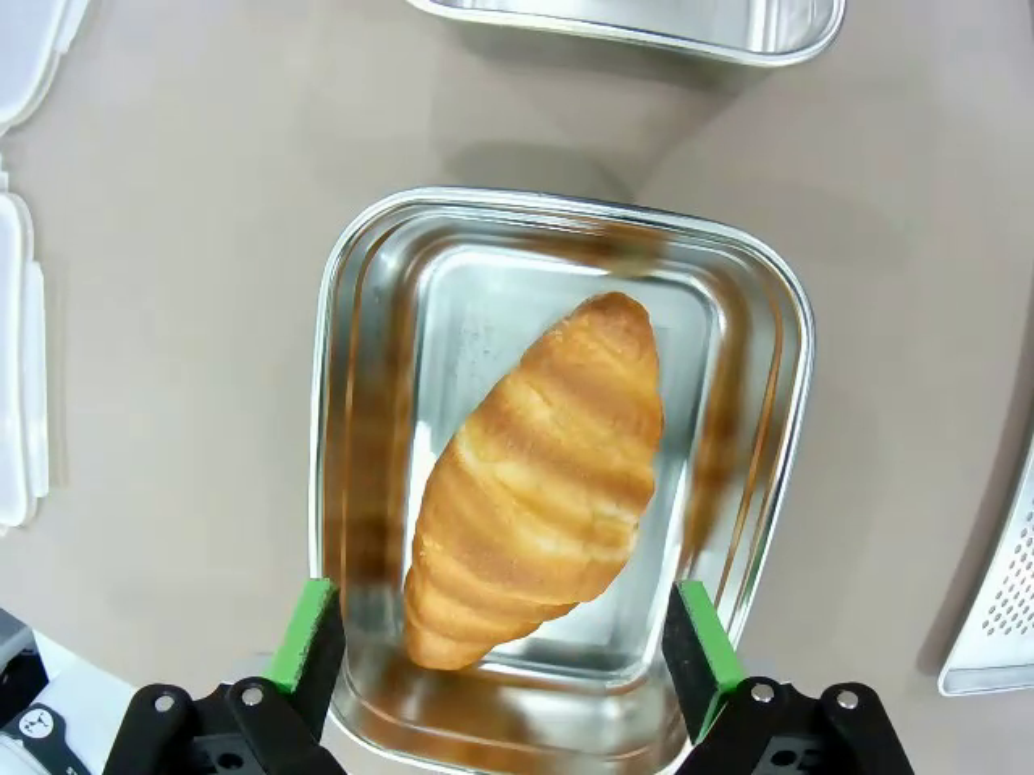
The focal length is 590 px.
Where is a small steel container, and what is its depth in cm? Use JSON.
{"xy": [364, 291], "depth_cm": 15.9}
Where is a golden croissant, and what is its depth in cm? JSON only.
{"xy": [535, 483], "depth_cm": 16.4}
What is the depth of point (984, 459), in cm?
18.3
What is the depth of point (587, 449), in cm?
16.5
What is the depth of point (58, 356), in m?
0.227
